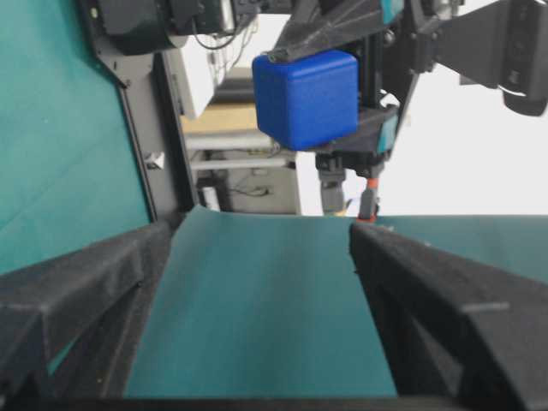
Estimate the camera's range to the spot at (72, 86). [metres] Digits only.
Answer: 0.577
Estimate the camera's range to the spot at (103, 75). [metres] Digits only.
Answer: 0.642
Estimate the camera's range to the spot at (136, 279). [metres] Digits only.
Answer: 0.127
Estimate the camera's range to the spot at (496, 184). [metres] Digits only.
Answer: 2.387
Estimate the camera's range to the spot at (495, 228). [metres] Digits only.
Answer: 0.769
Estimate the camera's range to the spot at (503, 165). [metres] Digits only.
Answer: 2.346
